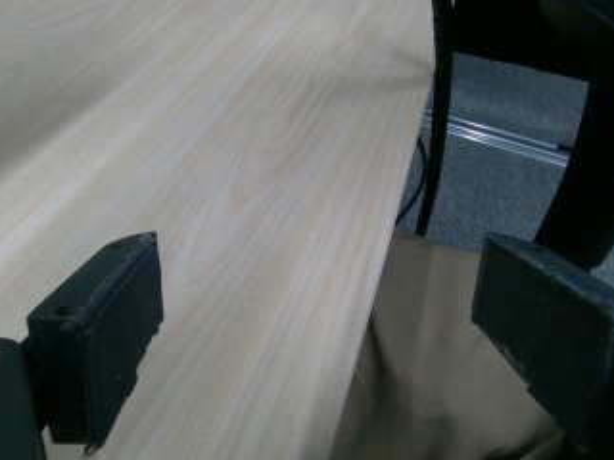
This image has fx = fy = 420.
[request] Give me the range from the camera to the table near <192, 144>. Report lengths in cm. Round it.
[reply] Approx. 21 centimeters.
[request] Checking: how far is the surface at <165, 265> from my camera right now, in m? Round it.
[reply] Approx. 0.17 meters.
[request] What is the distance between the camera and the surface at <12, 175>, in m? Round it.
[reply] Approx. 0.19 meters.
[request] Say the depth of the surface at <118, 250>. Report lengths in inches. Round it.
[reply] Approx. 3 inches.
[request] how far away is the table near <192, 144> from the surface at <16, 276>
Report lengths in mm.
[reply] Approx. 100 millimeters.
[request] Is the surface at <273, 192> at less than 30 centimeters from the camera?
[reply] Yes.
